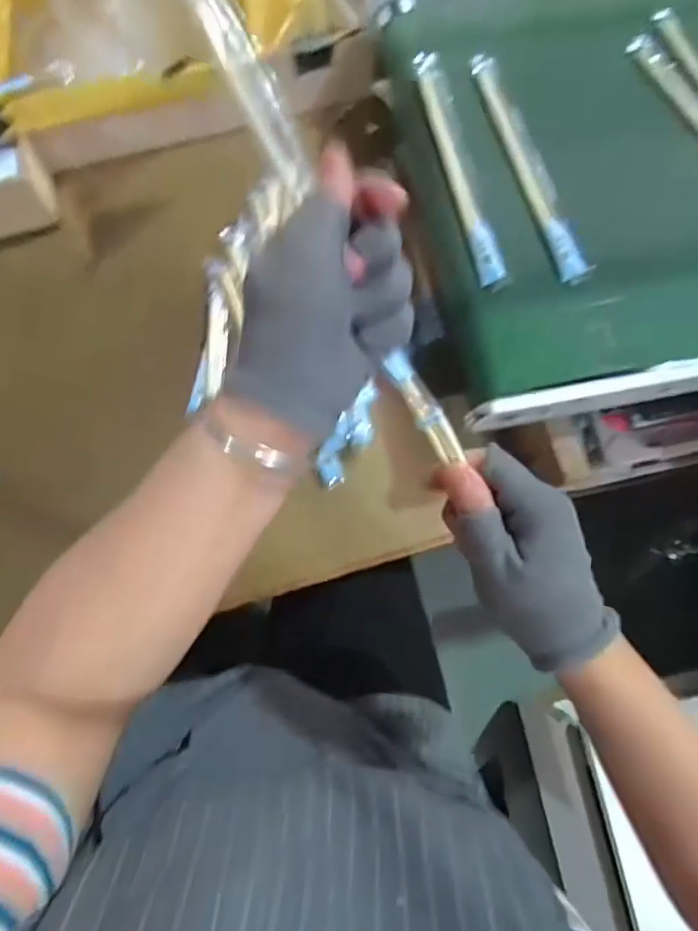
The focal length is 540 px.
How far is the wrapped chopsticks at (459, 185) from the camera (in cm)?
45.8
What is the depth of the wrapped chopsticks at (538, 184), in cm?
45.8
